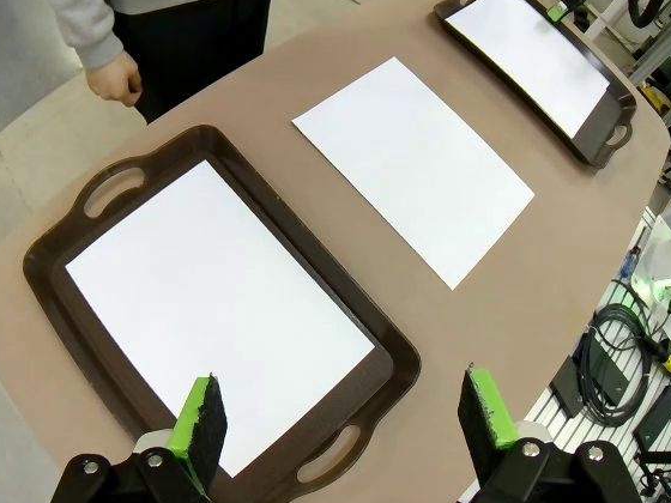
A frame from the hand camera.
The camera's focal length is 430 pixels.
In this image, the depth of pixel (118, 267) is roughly 44.2 cm.
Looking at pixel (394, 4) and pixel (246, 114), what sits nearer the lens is pixel (246, 114).
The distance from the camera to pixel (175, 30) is 61.6 cm.
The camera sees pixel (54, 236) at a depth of 42.2 cm.
